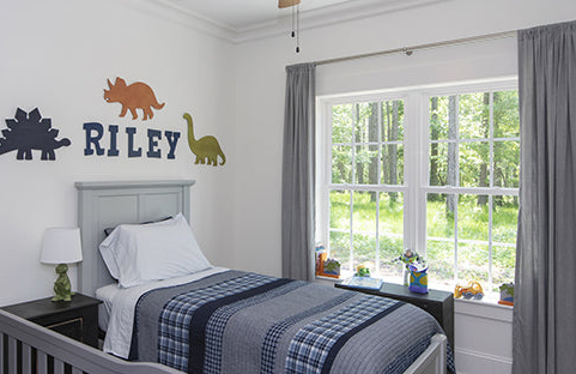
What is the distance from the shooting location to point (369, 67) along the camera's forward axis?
3929 mm

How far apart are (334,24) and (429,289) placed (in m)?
2.22

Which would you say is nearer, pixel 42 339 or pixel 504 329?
pixel 42 339

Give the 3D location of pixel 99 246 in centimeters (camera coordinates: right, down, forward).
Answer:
(-132, 41, 321)

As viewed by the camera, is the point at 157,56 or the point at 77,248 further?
the point at 157,56

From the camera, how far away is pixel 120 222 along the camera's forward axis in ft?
11.2

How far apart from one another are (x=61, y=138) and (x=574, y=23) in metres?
3.29

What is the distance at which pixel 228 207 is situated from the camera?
14.9ft

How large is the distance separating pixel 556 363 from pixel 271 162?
102 inches

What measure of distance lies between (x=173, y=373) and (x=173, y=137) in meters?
2.89

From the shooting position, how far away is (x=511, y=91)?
11.6 ft

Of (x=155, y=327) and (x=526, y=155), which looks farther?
(x=526, y=155)

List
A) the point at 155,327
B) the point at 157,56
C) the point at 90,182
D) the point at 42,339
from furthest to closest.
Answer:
the point at 157,56
the point at 90,182
the point at 155,327
the point at 42,339

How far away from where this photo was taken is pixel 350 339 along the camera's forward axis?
7.12ft

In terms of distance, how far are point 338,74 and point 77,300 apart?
2660 millimetres

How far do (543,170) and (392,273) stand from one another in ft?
4.36

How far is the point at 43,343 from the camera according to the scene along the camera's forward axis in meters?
1.60

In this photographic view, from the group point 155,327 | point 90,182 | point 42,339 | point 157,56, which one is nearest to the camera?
point 42,339

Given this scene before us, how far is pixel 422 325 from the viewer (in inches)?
102

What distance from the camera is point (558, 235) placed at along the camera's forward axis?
312 centimetres

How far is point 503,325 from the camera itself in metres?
3.42

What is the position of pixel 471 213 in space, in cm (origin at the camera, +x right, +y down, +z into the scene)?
(133, 21, 367)

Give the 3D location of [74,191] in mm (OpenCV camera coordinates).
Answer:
(-1466, 28, 3157)
